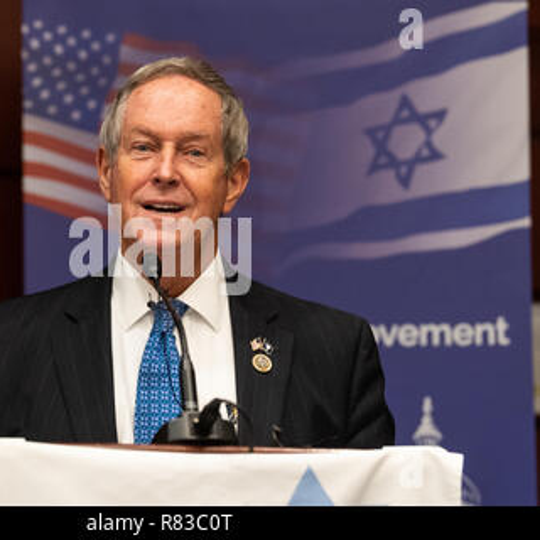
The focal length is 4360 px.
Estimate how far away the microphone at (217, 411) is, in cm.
431.8
